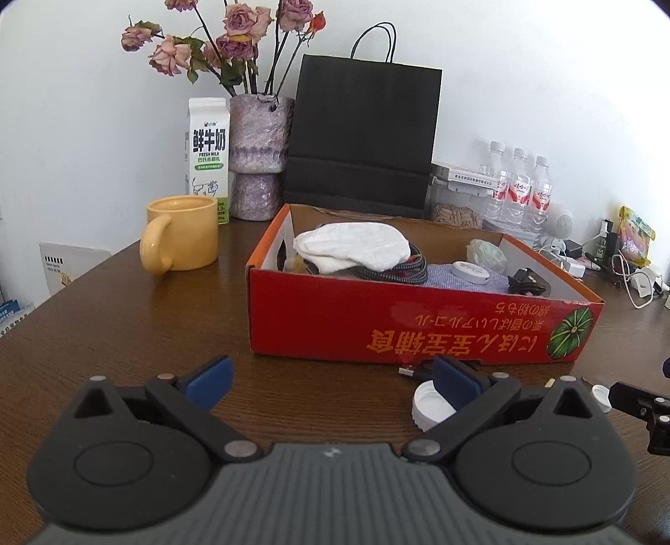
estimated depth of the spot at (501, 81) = 51.8 centimetres
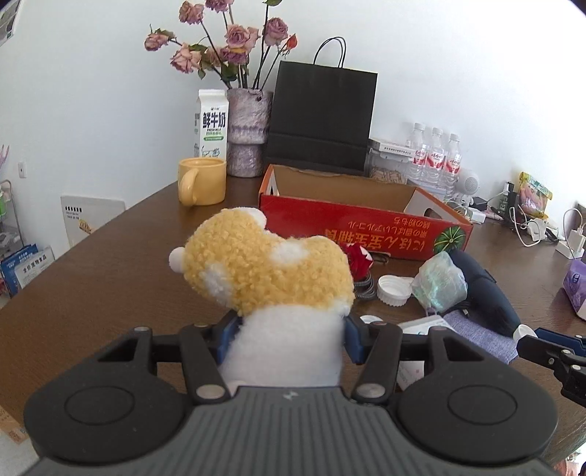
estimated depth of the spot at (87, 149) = 81.4 centimetres
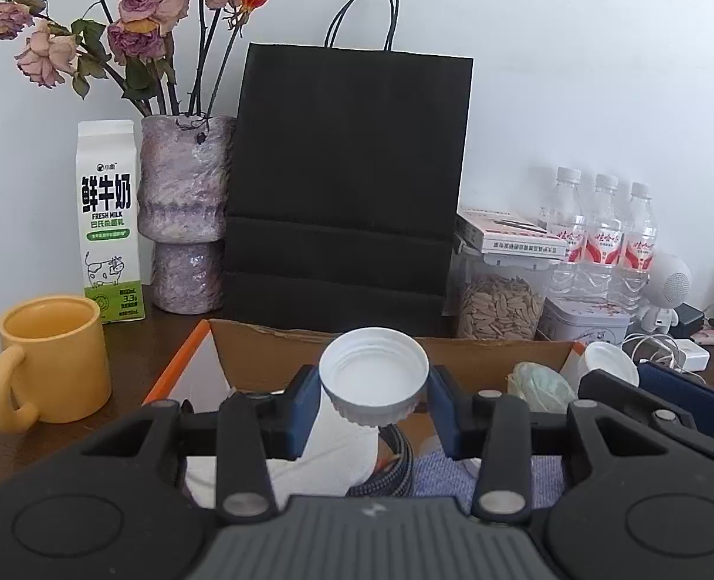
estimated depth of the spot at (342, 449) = 20.4 centimetres
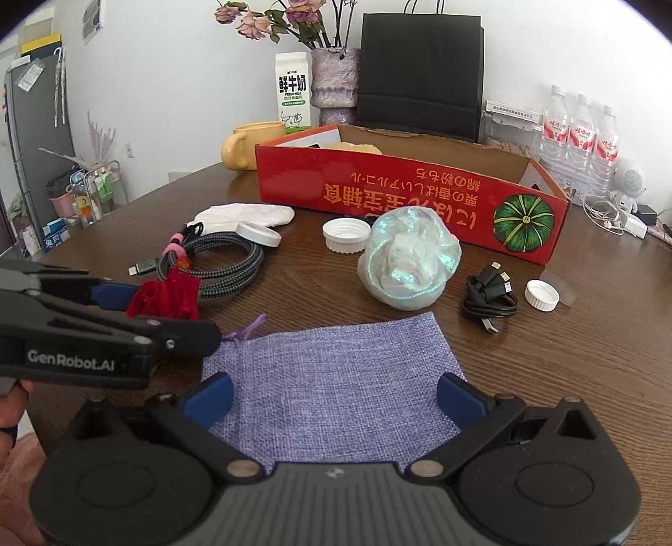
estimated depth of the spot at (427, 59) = 44.8 centimetres
